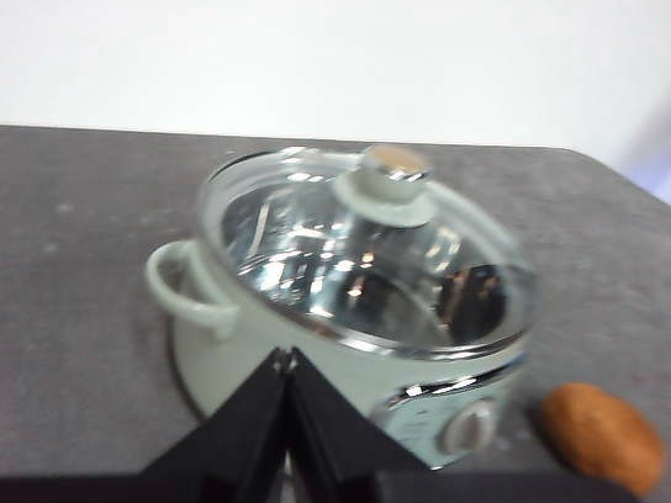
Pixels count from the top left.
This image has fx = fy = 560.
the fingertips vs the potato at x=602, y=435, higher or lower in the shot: higher
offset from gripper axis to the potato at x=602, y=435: 23cm to the right / 20cm down
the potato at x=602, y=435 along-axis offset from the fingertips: 22cm
